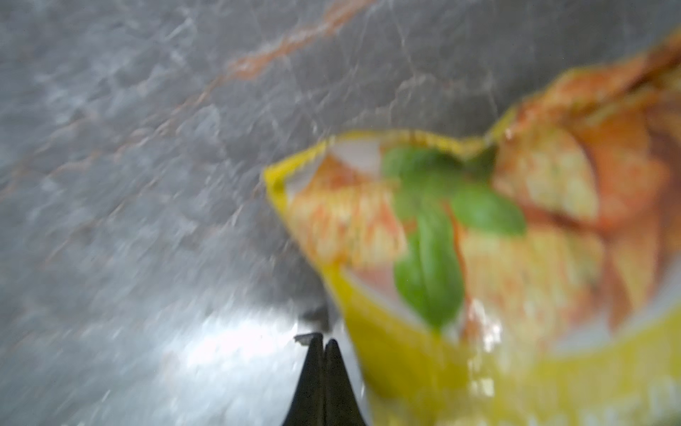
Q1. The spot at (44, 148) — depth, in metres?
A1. 0.082 m

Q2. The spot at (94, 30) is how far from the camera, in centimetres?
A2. 7.5 cm

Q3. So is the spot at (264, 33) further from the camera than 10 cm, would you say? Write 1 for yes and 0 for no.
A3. 0

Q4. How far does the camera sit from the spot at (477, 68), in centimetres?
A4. 8.4 cm

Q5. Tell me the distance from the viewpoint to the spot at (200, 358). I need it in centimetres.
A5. 10.3 cm

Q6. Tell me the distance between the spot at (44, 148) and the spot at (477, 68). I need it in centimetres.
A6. 15.3 cm

